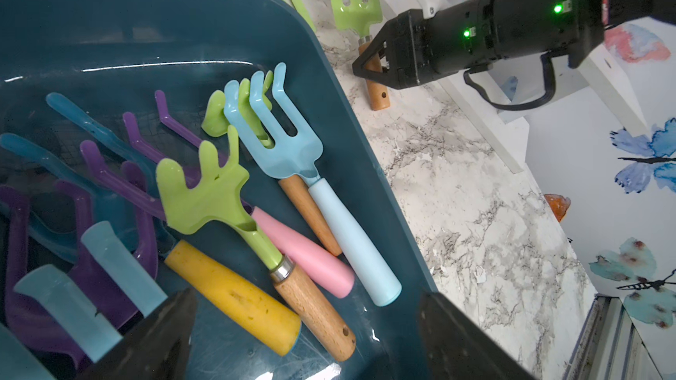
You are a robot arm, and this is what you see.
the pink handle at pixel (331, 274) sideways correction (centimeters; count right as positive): 2
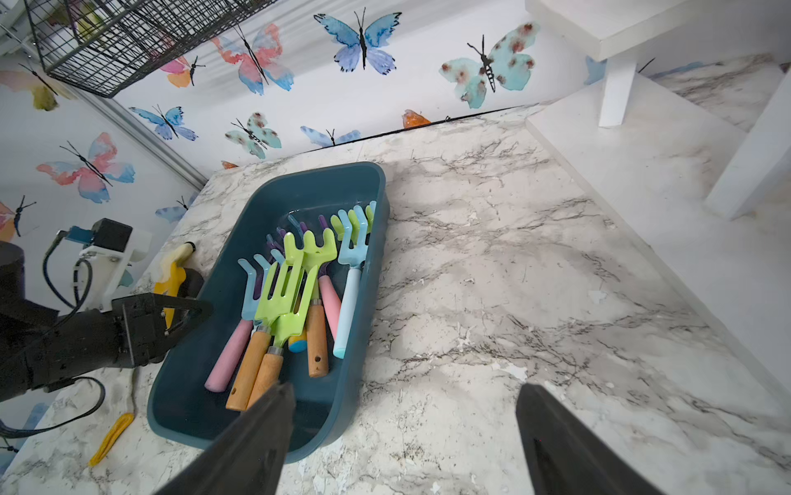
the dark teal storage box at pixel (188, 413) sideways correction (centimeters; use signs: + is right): -24
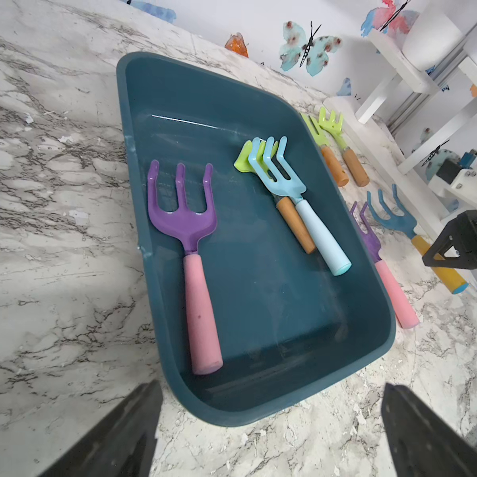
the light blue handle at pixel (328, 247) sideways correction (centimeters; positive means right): 7
